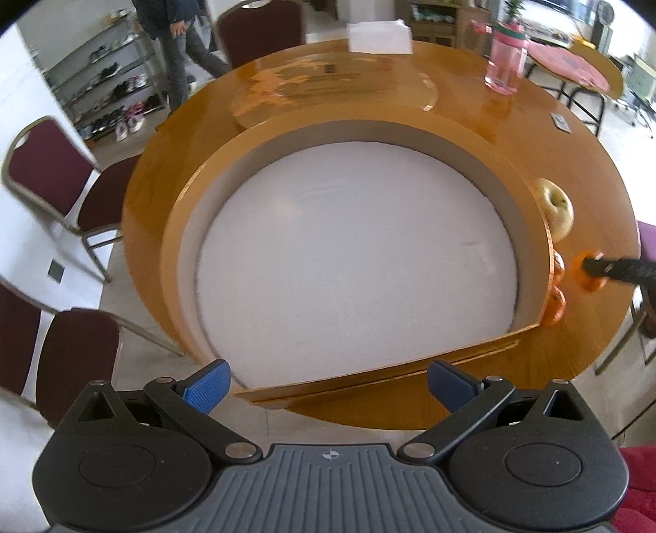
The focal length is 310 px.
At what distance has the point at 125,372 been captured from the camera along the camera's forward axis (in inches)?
41.52

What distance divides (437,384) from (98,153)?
10.296 feet

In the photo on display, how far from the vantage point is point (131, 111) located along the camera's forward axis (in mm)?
2027

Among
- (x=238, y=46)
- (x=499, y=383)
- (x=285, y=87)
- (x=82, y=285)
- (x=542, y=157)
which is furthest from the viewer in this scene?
(x=82, y=285)

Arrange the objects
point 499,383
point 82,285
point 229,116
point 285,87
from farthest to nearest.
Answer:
point 82,285 > point 229,116 > point 285,87 > point 499,383

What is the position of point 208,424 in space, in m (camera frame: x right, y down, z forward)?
(-0.032, 0.035, 0.069)

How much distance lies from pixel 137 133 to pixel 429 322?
110.81 inches

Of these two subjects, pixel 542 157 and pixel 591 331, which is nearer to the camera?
pixel 591 331

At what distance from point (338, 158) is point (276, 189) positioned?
92 mm

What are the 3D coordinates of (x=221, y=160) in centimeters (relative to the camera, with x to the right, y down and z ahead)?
(-12.9, -15.0, 31.5)

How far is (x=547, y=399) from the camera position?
0.07 metres

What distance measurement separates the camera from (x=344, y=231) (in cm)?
32.1

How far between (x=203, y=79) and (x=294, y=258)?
294.1cm

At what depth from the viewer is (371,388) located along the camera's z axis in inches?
10.22

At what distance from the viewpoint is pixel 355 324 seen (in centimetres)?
27.4

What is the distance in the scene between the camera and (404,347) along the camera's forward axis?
26.0 cm

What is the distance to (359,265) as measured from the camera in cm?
30.1

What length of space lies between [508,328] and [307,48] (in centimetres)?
83.5

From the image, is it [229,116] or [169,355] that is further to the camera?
[169,355]

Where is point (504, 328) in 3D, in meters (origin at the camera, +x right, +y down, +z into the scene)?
(0.164, 0.036, 0.255)

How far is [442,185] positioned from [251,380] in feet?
0.99

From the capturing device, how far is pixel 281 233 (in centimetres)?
32.6

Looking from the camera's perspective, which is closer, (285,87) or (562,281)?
(562,281)
